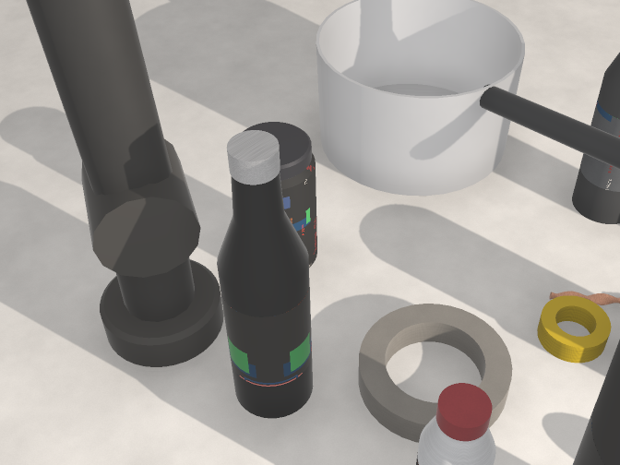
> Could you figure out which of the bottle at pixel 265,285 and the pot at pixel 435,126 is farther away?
pot
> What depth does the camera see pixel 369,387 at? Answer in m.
0.596
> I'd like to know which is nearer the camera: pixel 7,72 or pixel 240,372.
pixel 240,372
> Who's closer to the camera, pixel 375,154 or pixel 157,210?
pixel 157,210
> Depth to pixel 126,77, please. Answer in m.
0.492
